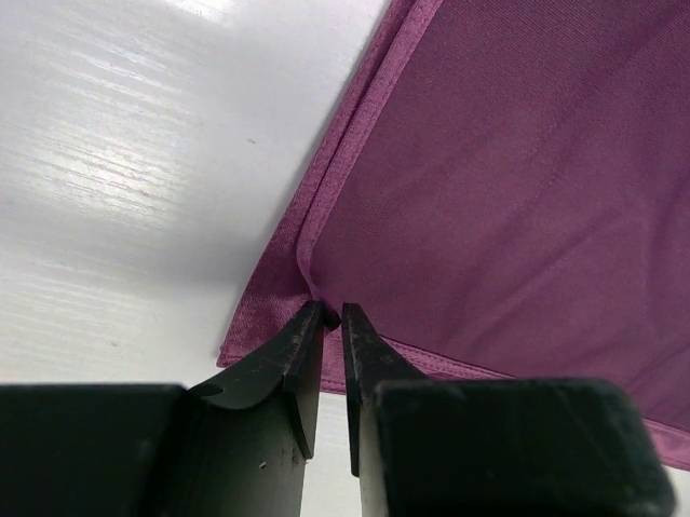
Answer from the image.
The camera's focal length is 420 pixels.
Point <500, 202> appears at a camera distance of 16 cm.
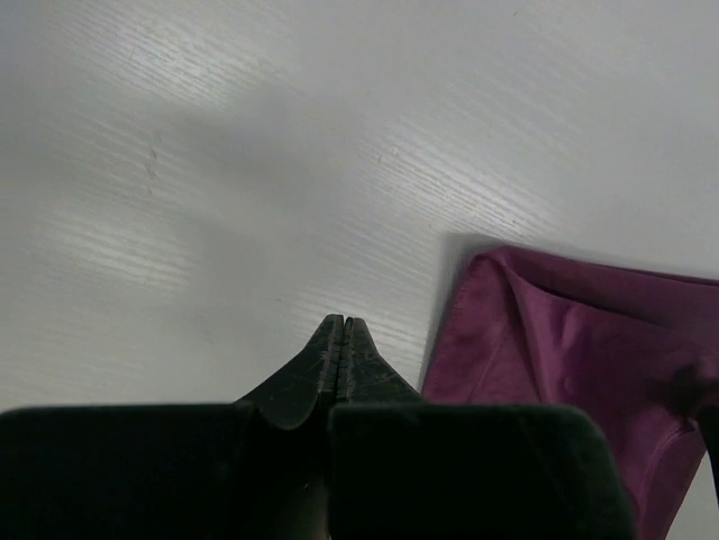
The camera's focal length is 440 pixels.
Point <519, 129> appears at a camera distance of 22 cm.
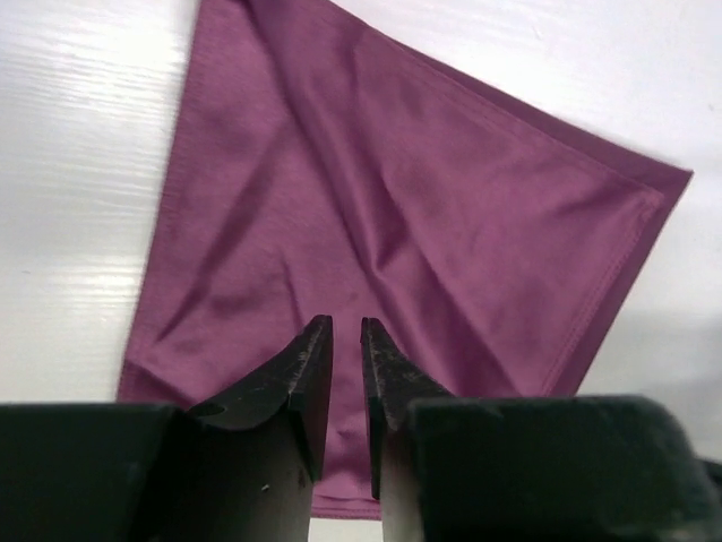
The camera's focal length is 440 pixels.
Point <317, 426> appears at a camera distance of 10 cm.
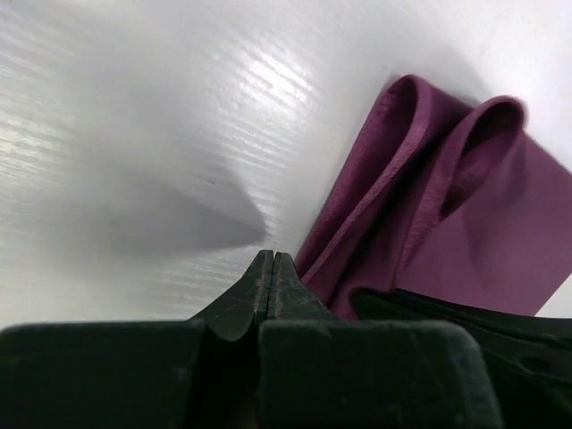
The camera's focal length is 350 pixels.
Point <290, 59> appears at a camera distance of 13 cm.
